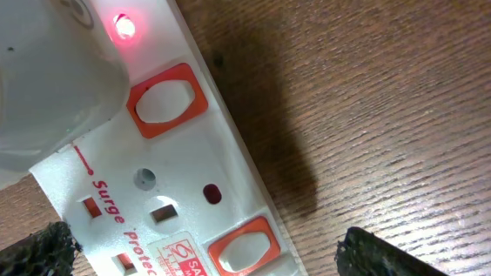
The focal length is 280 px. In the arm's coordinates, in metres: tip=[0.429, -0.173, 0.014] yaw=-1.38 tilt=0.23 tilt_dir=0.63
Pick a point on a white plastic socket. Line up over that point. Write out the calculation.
White plastic socket: pixel (195, 196)
Where the gripper would land: (209, 238)
Error right in the picture ≈ -0.004 m
Error up in the picture ≈ 0.018 m
Picture right, in the arm's axes = (cos(yaw), sin(yaw)) = (cos(-1.38), sin(-1.38)) = (0.190, -0.982)
Picture up, in the arm's axes = (-sin(yaw), cos(yaw)) = (0.982, 0.190)
Move = error right * picture right + error up * picture up = -0.004 * (0.190, -0.982) + 0.018 * (0.982, 0.190) = (0.017, 0.007) m
New position = tip + move = (0.429, -0.173) + (0.017, 0.007) = (0.446, -0.166) m
Length of the move = sqrt(0.017^2 + 0.007^2) = 0.018 m
Lined up to begin with (within 0.02 m)? 0.018 < 0.02, so yes
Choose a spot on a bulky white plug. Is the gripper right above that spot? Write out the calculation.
Bulky white plug: pixel (3, 75)
Where the gripper would land: (209, 238)
Error right in the picture ≈ -0.031 m
Error up in the picture ≈ 0.054 m
Picture right, in the arm's axes = (cos(yaw), sin(yaw)) = (cos(-1.38), sin(-1.38)) = (0.190, -0.982)
Picture up, in the arm's axes = (-sin(yaw), cos(yaw)) = (0.982, 0.190)
Move = error right * picture right + error up * picture up = -0.031 * (0.190, -0.982) + 0.054 * (0.982, 0.190) = (0.047, 0.041) m
New position = tip + move = (0.429, -0.173) + (0.047, 0.041) = (0.476, -0.132) m
Length of the move = sqrt(0.047^2 + 0.041^2) = 0.062 m
Lined up (within 0.02 m)? 0.062 >= 0.02, so no
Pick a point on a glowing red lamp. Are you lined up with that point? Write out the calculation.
Glowing red lamp: pixel (123, 25)
Where the gripper would land: (209, 238)
Error right in the picture ≈ -0.023 m
Error up in the picture ≈ 0.068 m
Picture right, in the arm's axes = (cos(yaw), sin(yaw)) = (cos(-1.38), sin(-1.38)) = (0.190, -0.982)
Picture up, in the arm's axes = (-sin(yaw), cos(yaw)) = (0.982, 0.190)
Move = error right * picture right + error up * picture up = -0.023 * (0.190, -0.982) + 0.068 * (0.982, 0.190) = (0.062, 0.036) m
New position = tip + move = (0.429, -0.173) + (0.062, 0.036) = (0.491, -0.137) m
Length of the move = sqrt(0.062^2 + 0.036^2) = 0.072 m
Lined up (within 0.02 m)? 0.072 >= 0.02, so no
